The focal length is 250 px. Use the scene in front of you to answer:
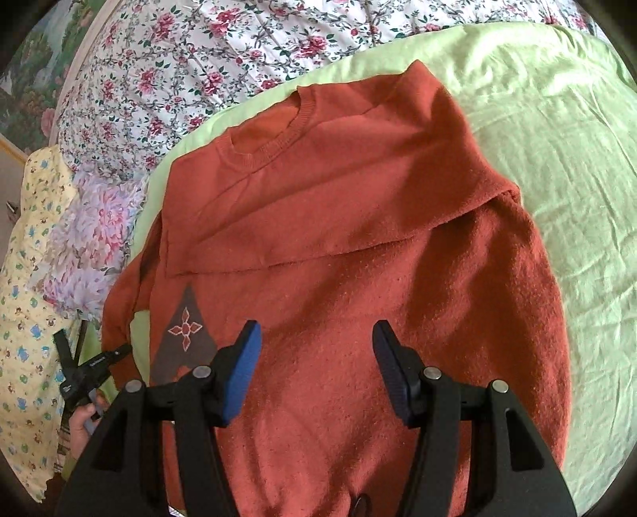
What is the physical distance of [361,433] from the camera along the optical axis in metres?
0.151

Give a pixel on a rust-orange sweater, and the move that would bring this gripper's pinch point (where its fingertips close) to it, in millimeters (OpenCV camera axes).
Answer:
(358, 247), offset (34, -47, 70)

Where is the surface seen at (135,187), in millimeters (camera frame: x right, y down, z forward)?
(-441, -179, 458)

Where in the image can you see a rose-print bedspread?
(208, 56)

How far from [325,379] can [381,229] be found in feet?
0.421

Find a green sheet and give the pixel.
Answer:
(558,139)

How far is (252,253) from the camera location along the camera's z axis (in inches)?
10.02

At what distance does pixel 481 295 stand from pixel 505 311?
2.2cm

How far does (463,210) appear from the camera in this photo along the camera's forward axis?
0.501 feet

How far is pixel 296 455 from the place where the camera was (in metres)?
0.161

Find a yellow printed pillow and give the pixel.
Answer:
[27,318]

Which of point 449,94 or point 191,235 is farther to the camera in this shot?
point 191,235

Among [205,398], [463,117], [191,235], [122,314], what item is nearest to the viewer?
[205,398]

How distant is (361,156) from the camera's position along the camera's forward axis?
8.94 inches

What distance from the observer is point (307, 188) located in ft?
0.799

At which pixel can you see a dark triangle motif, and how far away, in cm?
[184,334], 27.1 cm

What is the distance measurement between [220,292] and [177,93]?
1.187 feet

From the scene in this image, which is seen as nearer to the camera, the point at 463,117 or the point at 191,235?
the point at 463,117

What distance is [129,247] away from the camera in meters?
0.452

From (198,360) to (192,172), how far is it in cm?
27.8

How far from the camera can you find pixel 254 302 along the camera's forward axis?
0.234 meters

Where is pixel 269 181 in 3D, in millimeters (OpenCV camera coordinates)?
(-55, -92, 275)
